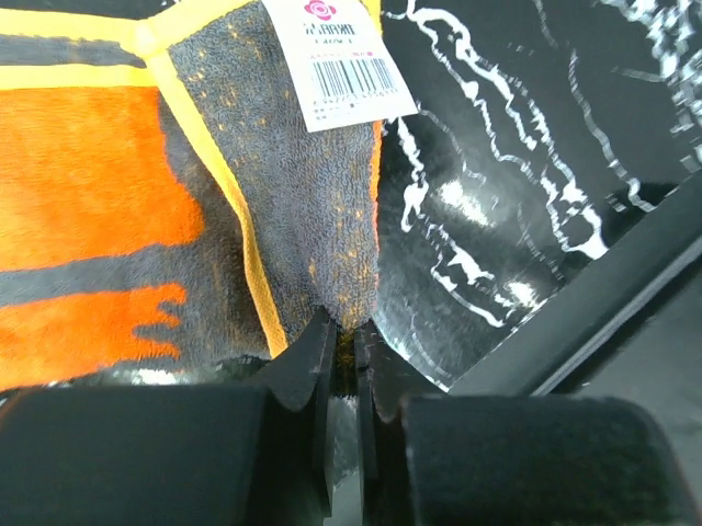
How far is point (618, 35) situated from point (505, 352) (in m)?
0.17

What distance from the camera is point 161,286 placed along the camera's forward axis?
154mm

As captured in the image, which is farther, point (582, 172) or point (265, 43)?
point (582, 172)

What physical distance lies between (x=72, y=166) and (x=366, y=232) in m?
0.11

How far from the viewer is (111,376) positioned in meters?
0.15

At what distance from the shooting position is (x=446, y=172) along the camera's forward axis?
0.19 meters

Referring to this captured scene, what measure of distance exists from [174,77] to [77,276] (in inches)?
3.06

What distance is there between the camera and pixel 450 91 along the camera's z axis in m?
0.19

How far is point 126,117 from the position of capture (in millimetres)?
152

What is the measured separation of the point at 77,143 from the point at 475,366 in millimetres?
183

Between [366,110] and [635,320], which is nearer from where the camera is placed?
[366,110]

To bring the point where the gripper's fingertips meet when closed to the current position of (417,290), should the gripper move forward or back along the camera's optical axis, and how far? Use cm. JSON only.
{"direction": "forward", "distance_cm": 3.8}

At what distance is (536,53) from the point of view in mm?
201

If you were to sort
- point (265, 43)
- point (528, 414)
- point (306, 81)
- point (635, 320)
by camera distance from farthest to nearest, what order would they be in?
point (635, 320)
point (265, 43)
point (306, 81)
point (528, 414)

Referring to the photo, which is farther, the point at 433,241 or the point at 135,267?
the point at 433,241

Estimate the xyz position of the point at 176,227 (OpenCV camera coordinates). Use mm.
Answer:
(-64, -14, 155)

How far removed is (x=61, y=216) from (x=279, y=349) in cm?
9.0

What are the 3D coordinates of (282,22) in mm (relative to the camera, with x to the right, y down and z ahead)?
(-19, -66, 114)

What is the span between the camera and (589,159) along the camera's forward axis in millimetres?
207

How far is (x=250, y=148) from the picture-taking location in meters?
0.14

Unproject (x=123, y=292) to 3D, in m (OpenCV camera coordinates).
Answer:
(-0.083, 0.009, 0.153)

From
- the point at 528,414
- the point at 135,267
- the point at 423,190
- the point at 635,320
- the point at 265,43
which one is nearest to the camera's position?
the point at 528,414

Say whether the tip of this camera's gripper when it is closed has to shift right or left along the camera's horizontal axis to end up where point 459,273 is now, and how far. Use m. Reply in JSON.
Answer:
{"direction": "right", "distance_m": 0.050}

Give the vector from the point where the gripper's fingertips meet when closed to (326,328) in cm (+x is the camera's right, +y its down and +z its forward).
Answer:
(-0.6, -0.2, -2.7)

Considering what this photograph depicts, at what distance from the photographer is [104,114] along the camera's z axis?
151 mm

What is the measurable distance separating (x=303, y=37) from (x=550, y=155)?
0.14 m

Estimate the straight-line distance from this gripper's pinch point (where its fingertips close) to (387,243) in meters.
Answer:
0.05
